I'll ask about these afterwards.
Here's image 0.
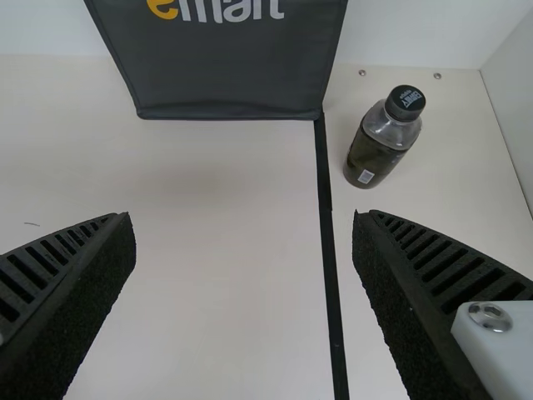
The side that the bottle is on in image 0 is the right.
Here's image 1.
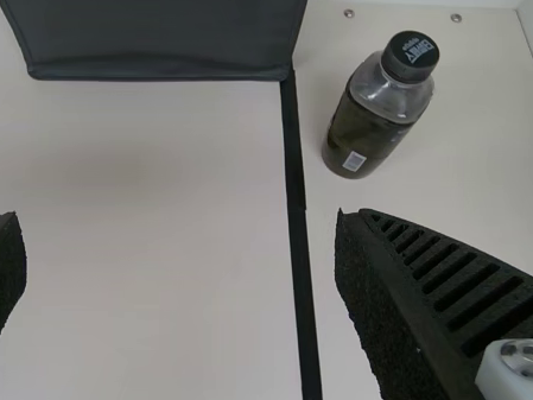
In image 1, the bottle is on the right.
